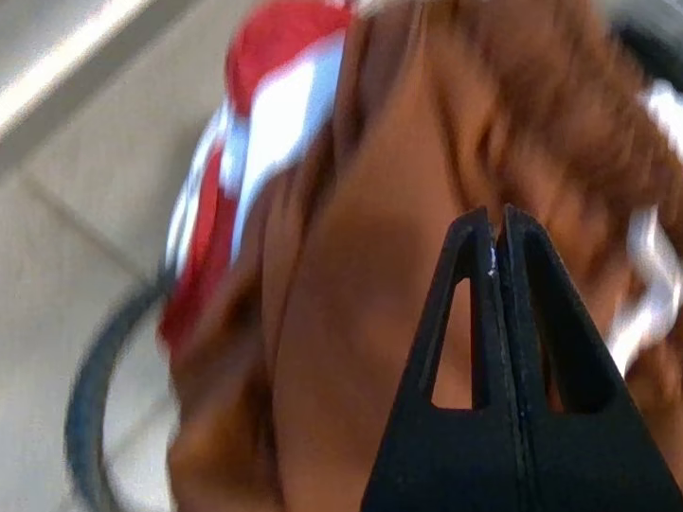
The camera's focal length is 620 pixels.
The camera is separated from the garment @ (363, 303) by 0.211 m.
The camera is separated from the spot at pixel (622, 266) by 0.201 m.
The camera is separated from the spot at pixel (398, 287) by 0.203 m.
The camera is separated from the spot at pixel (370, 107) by 0.209 m.
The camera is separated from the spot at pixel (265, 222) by 0.249 m.
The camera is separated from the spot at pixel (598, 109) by 0.183 m.
